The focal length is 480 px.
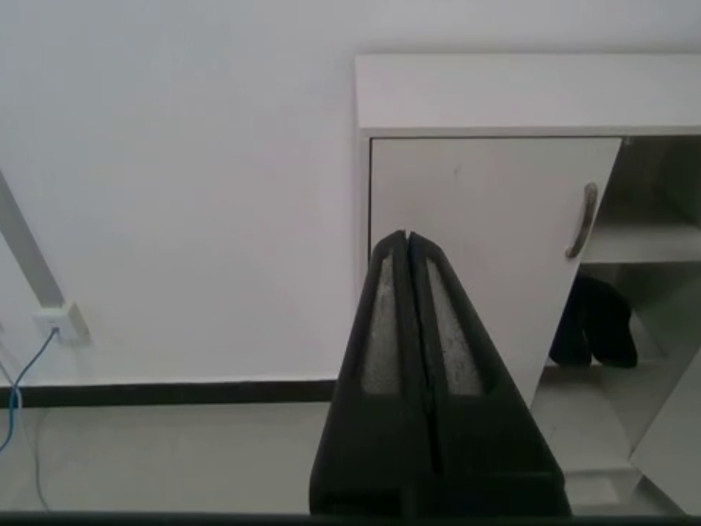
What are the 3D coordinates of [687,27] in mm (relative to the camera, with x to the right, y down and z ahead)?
(427, -299, 590)

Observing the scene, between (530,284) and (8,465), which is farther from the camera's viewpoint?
(8,465)

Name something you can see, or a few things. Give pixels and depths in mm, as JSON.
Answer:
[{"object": "shelf", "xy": [654, 240], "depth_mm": 595}]

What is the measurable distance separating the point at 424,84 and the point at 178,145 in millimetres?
367

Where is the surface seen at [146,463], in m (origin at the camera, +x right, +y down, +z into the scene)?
(-0.390, 0.386, 0.929)

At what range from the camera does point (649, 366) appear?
2.403ft

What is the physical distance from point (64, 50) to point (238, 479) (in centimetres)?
74.4

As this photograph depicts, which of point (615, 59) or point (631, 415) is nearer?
point (615, 59)

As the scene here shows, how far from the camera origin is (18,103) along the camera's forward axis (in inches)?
25.23

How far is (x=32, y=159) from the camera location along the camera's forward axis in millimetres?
689

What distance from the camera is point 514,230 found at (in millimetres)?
463

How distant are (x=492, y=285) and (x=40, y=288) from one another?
734 mm

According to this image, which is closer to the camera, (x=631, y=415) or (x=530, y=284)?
(x=530, y=284)

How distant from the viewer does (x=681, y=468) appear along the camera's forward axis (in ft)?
2.23

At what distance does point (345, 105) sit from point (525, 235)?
12.11 inches

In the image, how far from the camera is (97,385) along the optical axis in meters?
0.98

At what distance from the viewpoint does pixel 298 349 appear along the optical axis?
36.81 inches

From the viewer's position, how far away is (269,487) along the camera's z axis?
88.9cm
